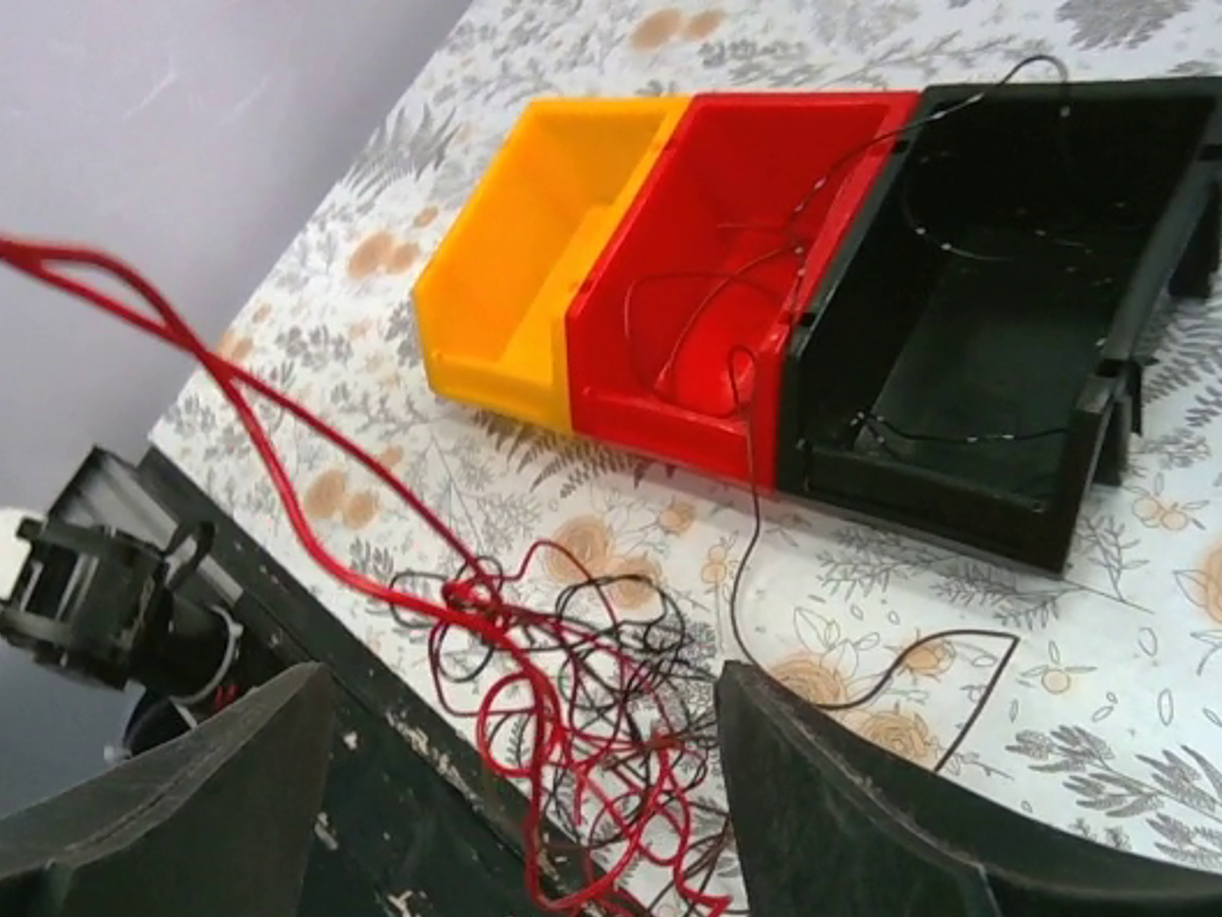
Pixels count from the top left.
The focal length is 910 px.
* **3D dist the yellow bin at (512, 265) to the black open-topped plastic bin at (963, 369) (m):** 0.274
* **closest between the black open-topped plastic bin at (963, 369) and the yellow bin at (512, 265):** black open-topped plastic bin
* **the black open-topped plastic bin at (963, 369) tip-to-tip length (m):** 0.181
